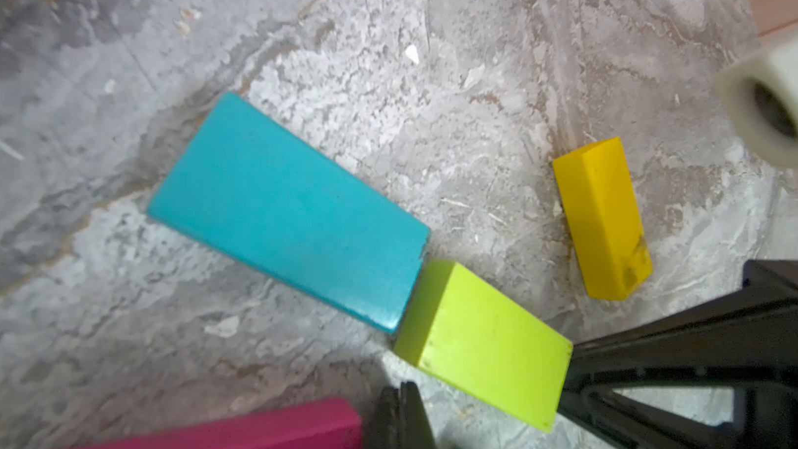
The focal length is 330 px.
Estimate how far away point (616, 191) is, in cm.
13.7
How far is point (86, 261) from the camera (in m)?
0.067
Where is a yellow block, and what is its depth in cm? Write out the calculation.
Pixel: (600, 221)
Opposite edges: (584, 146), (624, 299)
Size in the image = √((624 − 584)² + (299 − 146)²) = 158 px
Actual size ≈ 6.0 cm
Depth = focal length × actual size / size in the image = 330 × 6.0 / 158 = 12.5 cm
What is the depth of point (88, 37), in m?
0.070
